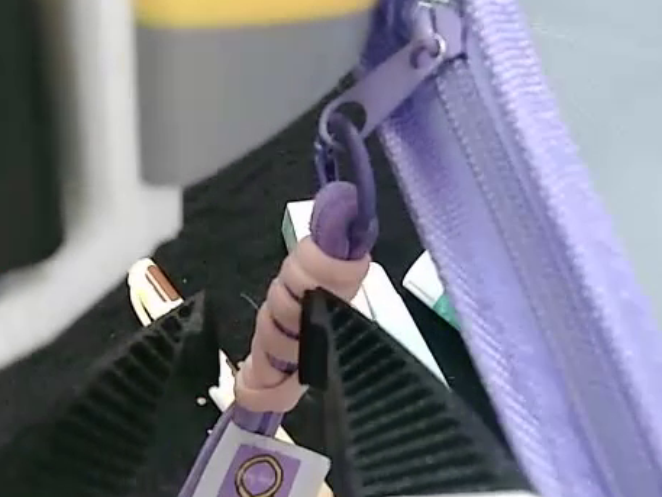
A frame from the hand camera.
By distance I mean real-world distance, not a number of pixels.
As the crow flies, the spot at pixel (189, 294) to the spot at pixel (260, 281) is 25 millimeters.
The distance between the camera and the spot at pixel (410, 457) comes out to 88 millimeters.
In camera coordinates, the spot at pixel (403, 433) has a depth of 93 millimeters.
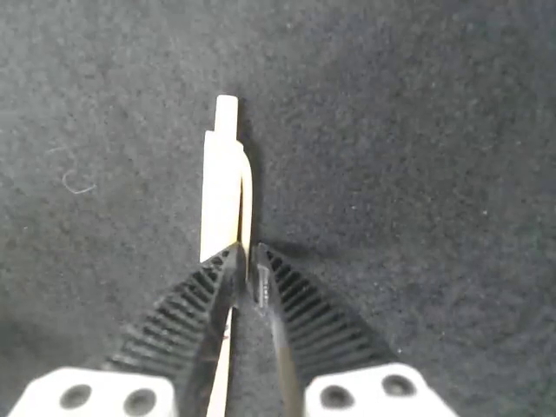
As the crow flies, the spot at pixel (333, 309) to the pen at (221, 182) is 53 millimeters.
The distance between the camera and the spot at pixel (540, 202) comes out to 111 millimeters.
In camera coordinates, the pen at (221, 182) has a depth of 126 millimeters.
